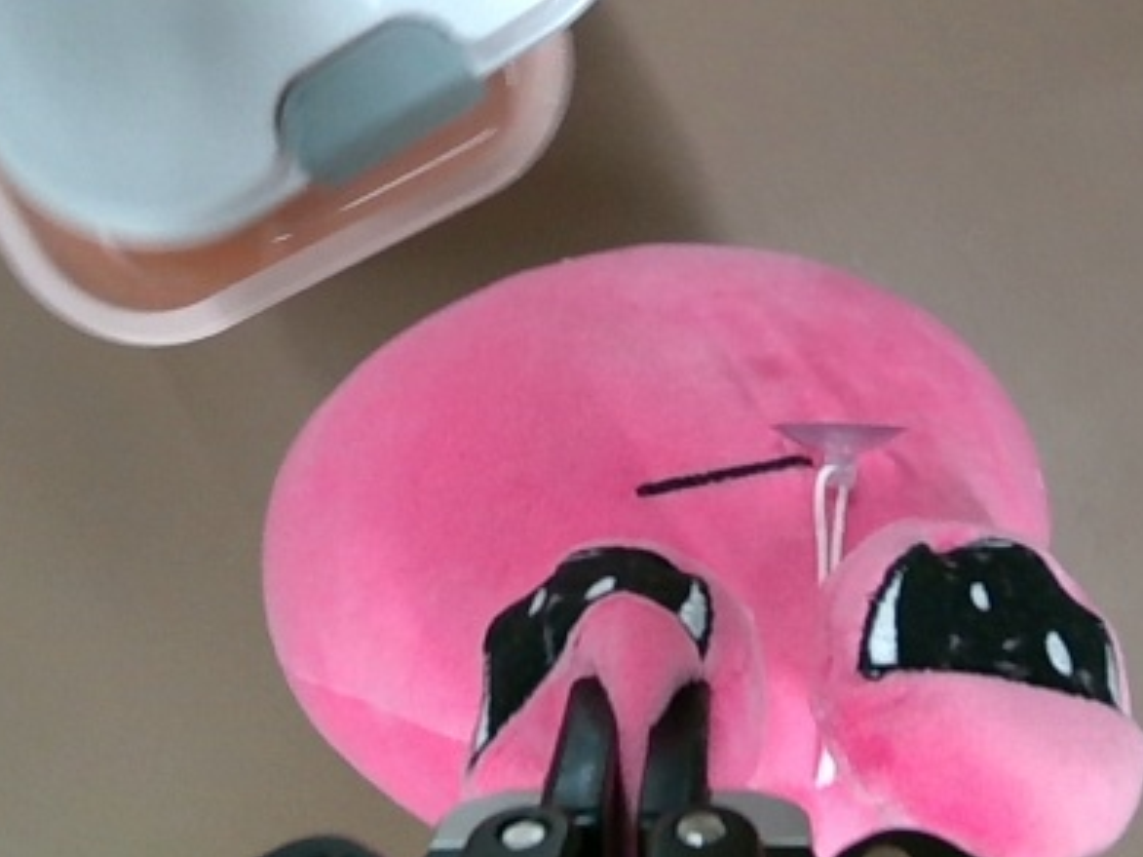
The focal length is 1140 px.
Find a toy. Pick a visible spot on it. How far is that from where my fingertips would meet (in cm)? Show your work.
Where the fingertips would meet: at (640, 741), depth ≈ 16.4 cm
Toy: at (606, 472), depth ≈ 24.1 cm
Ahead = object depth − fingertip depth = 24.1 − 16.4 = 7.7 cm
Right of the fingertips ≈ -1.2 cm
Down from the fingertips ≈ -2.9 cm
Distance = √(ahead² + right² + down²) = √(7.7² + (-1.2)² + (-2.9)²) = 8.3 cm
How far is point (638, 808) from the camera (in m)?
0.13
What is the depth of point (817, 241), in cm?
58.9
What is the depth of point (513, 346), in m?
0.25
